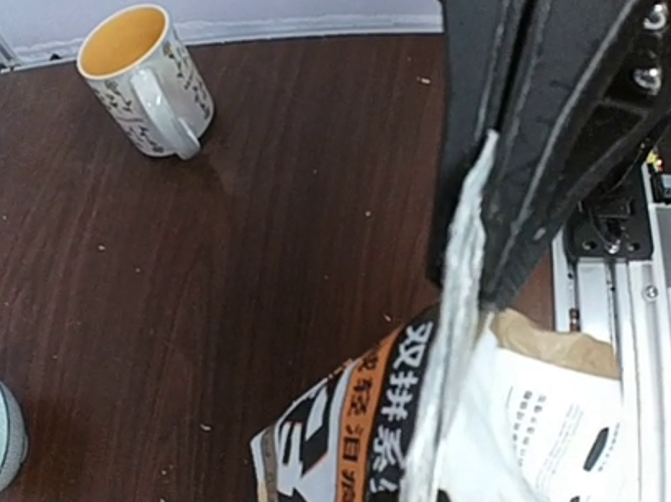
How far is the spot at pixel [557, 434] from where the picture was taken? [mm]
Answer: Roughly 157 millimeters
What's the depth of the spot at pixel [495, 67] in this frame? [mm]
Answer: Roughly 88 millimeters
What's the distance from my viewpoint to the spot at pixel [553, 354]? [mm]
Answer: Roughly 159 millimeters
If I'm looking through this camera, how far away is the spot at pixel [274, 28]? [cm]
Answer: Roughly 58.3 centimeters
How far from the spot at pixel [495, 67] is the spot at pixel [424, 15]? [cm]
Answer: Roughly 54.4 centimeters
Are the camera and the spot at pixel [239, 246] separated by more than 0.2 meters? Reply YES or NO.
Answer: YES
